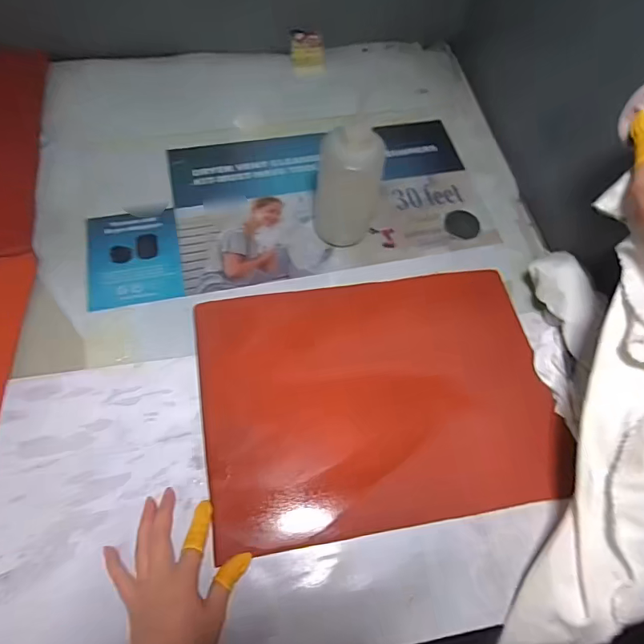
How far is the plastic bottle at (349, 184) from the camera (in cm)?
54.0
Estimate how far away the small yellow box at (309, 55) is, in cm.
76.2
